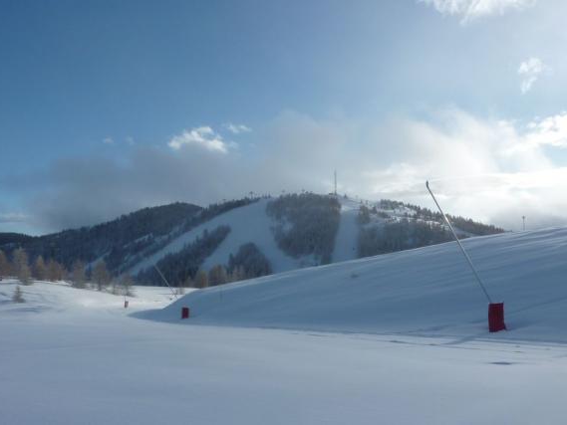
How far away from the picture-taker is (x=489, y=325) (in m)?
15.4

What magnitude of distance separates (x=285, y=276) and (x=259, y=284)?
226cm

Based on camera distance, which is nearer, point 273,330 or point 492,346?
point 492,346

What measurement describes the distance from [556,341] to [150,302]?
65.1 m

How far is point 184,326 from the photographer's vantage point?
20307 millimetres

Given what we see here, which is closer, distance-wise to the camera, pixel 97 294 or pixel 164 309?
pixel 164 309

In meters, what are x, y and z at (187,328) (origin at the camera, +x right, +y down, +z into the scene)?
(-3.52, 4.28, 17.43)

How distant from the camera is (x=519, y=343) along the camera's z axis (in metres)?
12.9

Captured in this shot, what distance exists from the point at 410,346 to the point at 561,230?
70.9 feet

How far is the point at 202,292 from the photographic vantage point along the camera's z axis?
3935 cm

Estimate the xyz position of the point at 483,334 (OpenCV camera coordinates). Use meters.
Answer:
(6.15, 3.77, 15.05)

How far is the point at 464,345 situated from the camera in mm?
12151

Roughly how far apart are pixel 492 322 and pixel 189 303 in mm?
25626

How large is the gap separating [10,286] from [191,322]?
1907 inches

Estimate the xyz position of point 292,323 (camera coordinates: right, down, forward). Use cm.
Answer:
(41, 539, 2317)

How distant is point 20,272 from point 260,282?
48.9 meters

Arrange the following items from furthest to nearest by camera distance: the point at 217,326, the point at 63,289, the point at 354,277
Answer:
the point at 63,289
the point at 354,277
the point at 217,326

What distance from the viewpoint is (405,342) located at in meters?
12.8

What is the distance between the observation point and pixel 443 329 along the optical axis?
16.7m

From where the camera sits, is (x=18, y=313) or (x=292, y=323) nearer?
(x=292, y=323)

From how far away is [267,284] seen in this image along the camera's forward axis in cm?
3461

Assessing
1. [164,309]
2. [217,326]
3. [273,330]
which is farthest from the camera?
[164,309]

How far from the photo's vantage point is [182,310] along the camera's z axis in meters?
32.3
